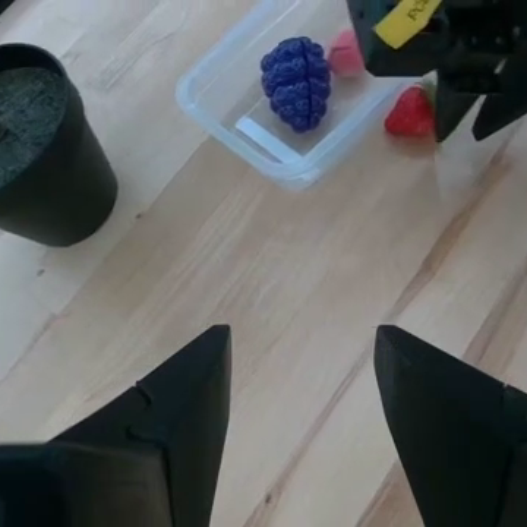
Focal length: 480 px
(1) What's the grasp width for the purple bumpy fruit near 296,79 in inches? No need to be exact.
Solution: 2
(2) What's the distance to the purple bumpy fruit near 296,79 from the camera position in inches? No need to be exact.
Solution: 12
